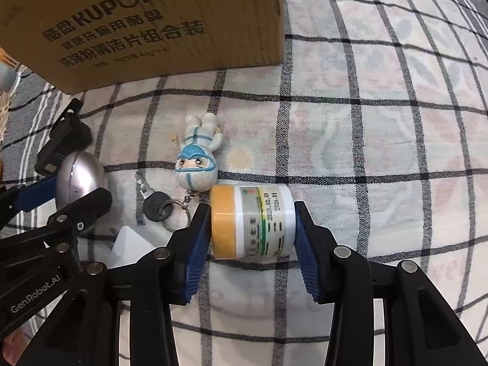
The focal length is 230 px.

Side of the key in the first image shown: left.
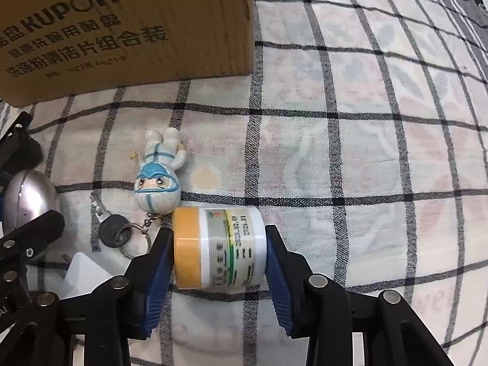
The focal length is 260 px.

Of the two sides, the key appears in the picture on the left.
